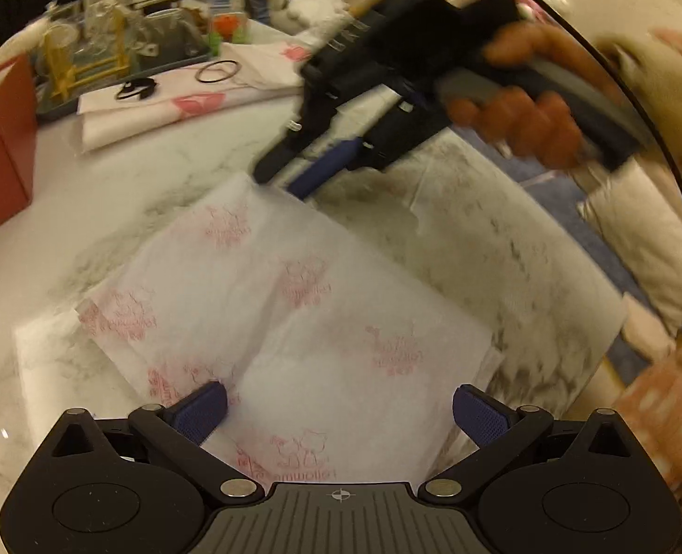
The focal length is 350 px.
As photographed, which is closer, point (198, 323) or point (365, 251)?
point (198, 323)

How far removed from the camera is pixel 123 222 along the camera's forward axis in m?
0.21

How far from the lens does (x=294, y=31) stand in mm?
1301

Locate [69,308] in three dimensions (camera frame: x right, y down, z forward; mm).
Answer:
(-165, 15, 165)

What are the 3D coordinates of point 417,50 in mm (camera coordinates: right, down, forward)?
(40, -121, 154)

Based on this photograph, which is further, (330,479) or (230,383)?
(230,383)

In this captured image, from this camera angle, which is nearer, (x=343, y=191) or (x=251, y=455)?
(x=251, y=455)

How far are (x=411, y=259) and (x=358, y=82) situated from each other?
0.12 m

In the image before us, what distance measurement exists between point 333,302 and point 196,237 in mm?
97

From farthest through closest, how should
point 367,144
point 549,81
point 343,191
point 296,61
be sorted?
point 296,61, point 343,191, point 367,144, point 549,81

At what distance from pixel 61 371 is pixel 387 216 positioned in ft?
0.76

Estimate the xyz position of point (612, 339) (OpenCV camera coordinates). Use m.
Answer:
(0.214, 0.045, 0.211)

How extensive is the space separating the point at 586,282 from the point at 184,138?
36.8cm

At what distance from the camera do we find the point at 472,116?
168 mm

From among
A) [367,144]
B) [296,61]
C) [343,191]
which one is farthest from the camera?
[296,61]

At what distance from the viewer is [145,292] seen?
0.18m

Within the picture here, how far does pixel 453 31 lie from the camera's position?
14.3 centimetres

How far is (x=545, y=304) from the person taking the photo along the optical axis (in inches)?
8.61

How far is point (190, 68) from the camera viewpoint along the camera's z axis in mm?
348

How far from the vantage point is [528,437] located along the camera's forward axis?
0.242 ft

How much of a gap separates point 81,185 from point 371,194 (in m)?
0.24

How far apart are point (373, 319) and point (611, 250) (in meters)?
1.01

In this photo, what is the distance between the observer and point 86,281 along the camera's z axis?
17.8 cm
